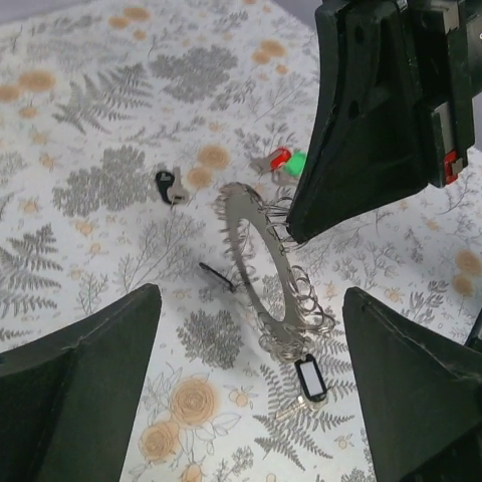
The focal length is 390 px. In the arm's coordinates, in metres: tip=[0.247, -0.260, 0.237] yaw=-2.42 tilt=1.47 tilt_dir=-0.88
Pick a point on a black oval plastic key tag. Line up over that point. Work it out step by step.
Black oval plastic key tag: pixel (312, 386)
Where the gripper would land: (181, 410)
Error right in the picture ≈ 0.120 m
Error up in the picture ≈ 0.026 m
Picture right, in the arm's axes = (cos(yaw), sin(yaw)) = (cos(-2.42), sin(-2.42)) = (-0.751, -0.661)
Picture up, in the arm's axes = (-sin(yaw), cos(yaw)) = (0.661, -0.751)
Move = error right × picture right + error up × picture up = 0.120 × (-0.751, -0.661) + 0.026 × (0.661, -0.751) = (-0.073, -0.099) m
New position = tip + move = (0.247, -0.260) + (-0.073, -0.099) = (0.174, -0.359) m
Distance to move = √((-0.073)² + (-0.099)²) = 0.123 m
Lined up before moving (within 0.02 m)? 0.123 ≥ 0.02, so no
